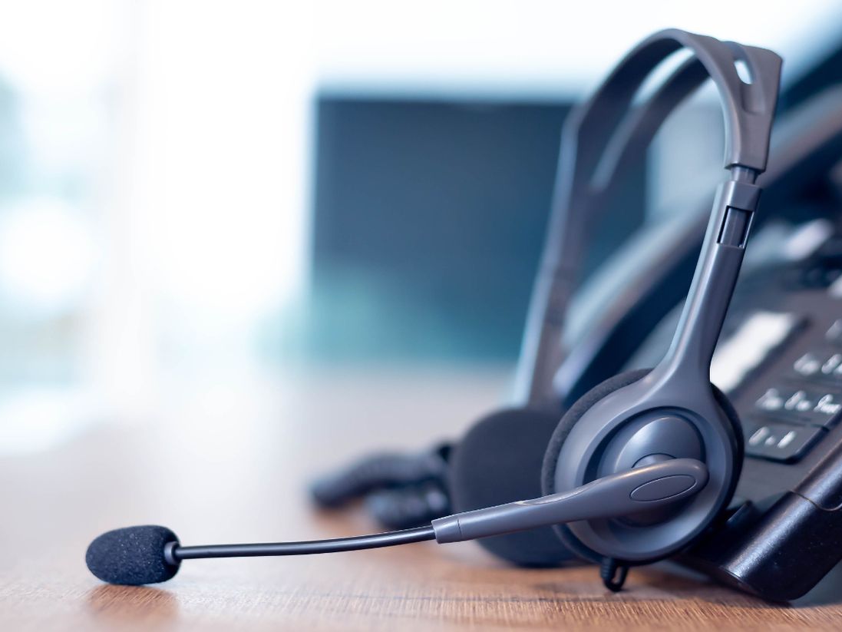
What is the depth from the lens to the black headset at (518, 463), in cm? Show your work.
Edges: (138, 586), (737, 44)
Actual size across the view ≈ 28.8 cm
Apparent size = sqrt((737 - 138)^2 + (586 - 44)^2) = 808 px
Focal length ≈ 970 px
Distance = focal length * actual size / apparent size = 970 * 28.8 / 808 = 34.6 cm
